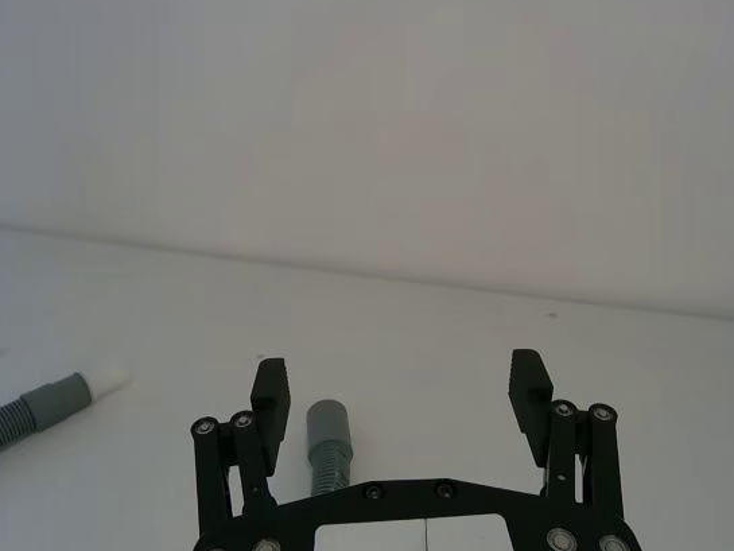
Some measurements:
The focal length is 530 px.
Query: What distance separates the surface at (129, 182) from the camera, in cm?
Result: roughly 61.0 centimetres
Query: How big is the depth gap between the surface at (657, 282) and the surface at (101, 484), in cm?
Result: roughly 20.1 centimetres
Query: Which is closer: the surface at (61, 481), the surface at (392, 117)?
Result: the surface at (61, 481)
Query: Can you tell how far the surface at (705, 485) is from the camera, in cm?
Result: roughly 36.5 centimetres
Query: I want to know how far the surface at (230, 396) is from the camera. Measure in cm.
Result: roughly 42.2 centimetres
